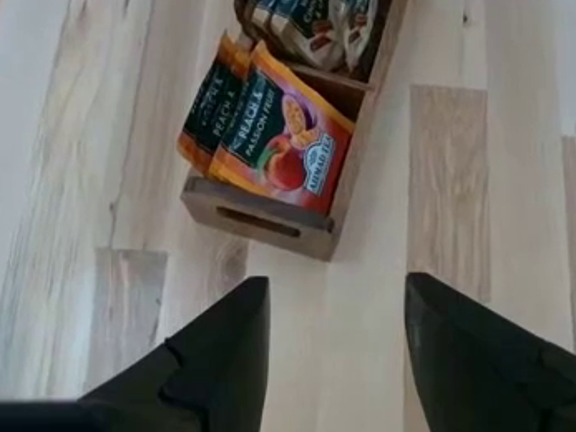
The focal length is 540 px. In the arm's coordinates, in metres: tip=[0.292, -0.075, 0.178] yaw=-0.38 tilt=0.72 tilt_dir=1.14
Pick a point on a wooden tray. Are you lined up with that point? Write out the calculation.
Wooden tray: at (357, 93)
Where the gripper would land, going straight down: (298, 371)
Gap right in the picture ≈ 0.028 m
Gap up in the picture ≈ 0.131 m
Picture right, in the arm's axes = (cos(yaw), sin(yaw)) = (cos(-0.38), sin(-0.38)) = (0.929, -0.371)
Picture up, in the arm's axes = (-sin(yaw), cos(yaw)) = (0.371, 0.929)
Move = gap right × picture right + gap up × picture up = 0.028 × (0.929, -0.371) + 0.131 × (0.371, 0.929) = (0.075, 0.111) m
New position = tip + move = (0.292, -0.075) + (0.075, 0.111) = (0.367, 0.036) m
Length of the move = √(0.075² + 0.111²) = 0.134 m
Lined up (within 0.02 m)? 0.134 ≥ 0.02, so no
